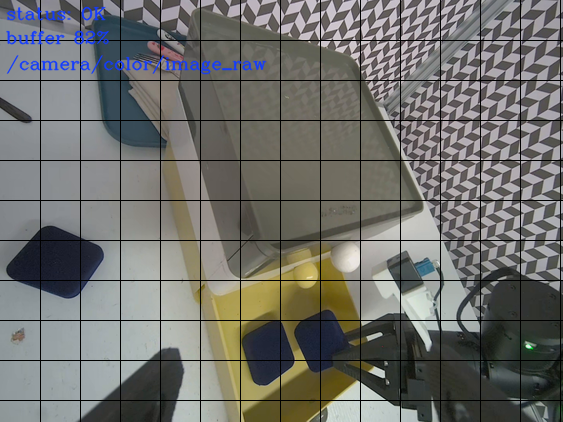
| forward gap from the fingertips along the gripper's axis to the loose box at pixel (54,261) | 149mm |
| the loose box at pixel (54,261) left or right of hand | left |
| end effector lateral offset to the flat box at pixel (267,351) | 31mm to the left |
